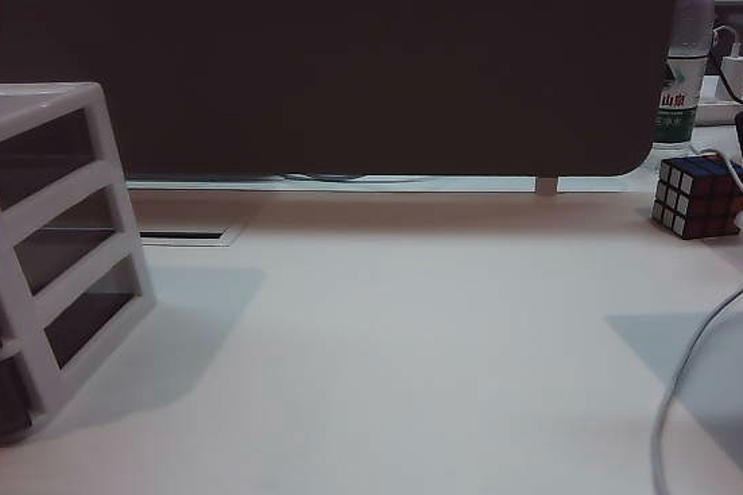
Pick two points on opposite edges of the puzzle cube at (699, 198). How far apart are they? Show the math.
Real size ~ 7.6 cm
Edge pixels: (697, 157), (701, 238)
Apparent size = sqrt((701 - 697)**2 + (238 - 157)**2) = 81 px
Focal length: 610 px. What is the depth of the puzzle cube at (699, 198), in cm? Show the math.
Depth = focal length * real size / apparent size = 610 * 7.6 / 81 = 57.2 cm
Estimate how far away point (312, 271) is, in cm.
52.5
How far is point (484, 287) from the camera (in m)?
0.498
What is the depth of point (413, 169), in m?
0.642
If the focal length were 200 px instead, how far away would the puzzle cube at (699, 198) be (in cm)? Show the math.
Depth = focal length * real size / apparent size = 200 * 7.6 / 81 = 18.8 cm
